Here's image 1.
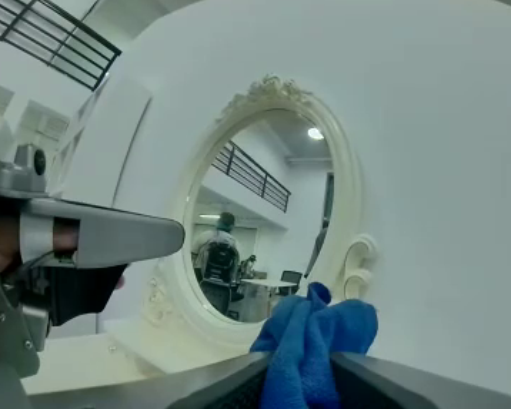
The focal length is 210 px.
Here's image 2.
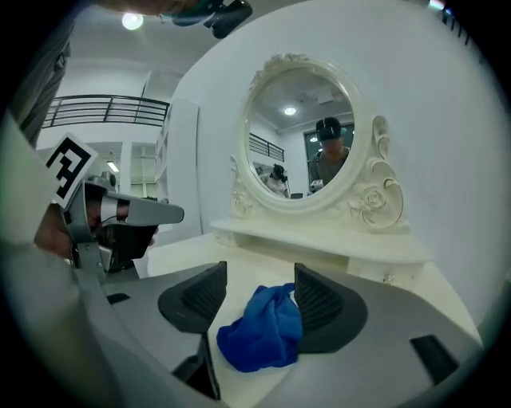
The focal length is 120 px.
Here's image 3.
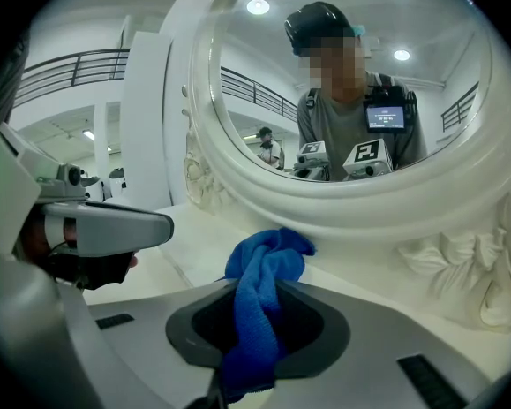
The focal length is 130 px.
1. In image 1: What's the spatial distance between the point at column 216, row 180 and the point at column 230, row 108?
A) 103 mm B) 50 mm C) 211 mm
C)
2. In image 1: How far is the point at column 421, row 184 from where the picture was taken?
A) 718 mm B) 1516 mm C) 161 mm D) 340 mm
D)
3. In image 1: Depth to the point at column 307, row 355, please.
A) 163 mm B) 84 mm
B)
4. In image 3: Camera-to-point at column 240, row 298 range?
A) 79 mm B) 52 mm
A)
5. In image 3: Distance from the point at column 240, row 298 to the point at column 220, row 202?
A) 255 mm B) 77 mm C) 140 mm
A)
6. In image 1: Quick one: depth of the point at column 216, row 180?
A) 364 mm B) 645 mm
B)
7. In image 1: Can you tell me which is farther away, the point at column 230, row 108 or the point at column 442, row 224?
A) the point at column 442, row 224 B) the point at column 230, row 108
B)
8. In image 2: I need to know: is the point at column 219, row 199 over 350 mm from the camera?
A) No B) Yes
B)
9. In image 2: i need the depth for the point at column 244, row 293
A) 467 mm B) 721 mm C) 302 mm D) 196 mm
D)
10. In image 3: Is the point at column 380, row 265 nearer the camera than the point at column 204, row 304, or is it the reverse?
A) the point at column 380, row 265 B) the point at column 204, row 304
B)
